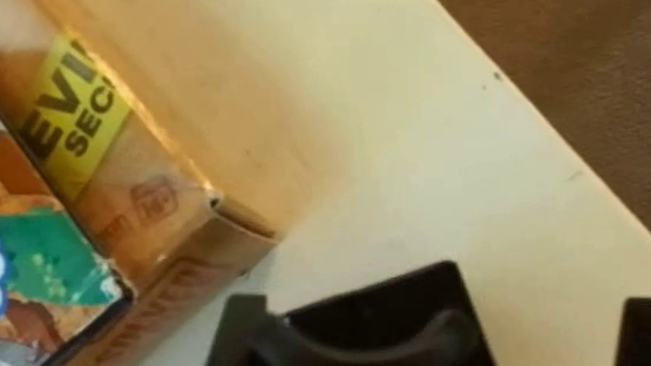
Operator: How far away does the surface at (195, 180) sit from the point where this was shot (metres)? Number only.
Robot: 0.198
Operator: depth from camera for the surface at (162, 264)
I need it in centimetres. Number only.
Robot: 19.6
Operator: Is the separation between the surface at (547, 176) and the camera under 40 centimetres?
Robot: Yes.
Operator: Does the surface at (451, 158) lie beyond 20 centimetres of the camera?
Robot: Yes.
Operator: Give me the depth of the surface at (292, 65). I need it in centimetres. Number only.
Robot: 25.4
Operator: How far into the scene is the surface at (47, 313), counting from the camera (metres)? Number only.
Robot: 0.189
